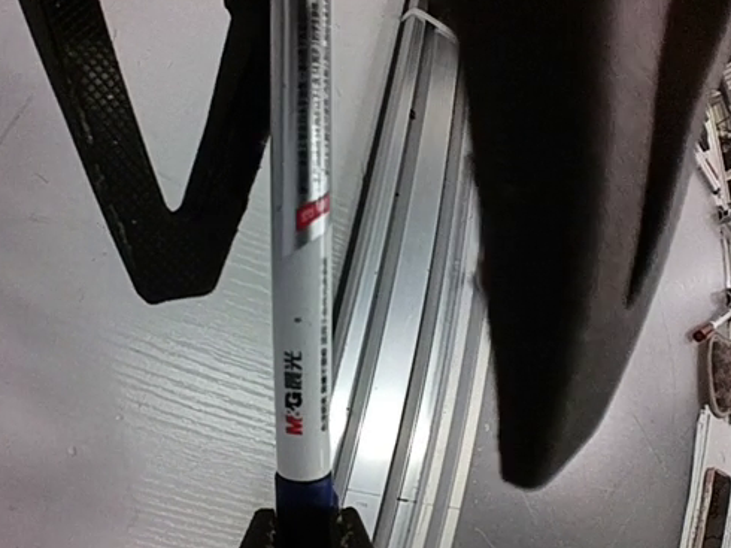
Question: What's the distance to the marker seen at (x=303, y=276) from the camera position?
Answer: 81 mm.

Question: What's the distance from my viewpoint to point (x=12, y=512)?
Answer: 146 mm.

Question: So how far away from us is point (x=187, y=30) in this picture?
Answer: 230 mm.

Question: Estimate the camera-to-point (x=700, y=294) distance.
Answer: 472 mm.

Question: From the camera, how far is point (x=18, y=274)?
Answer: 167 mm.

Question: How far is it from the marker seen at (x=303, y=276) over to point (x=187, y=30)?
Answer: 211 mm.

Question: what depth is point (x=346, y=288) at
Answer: 245 mm.

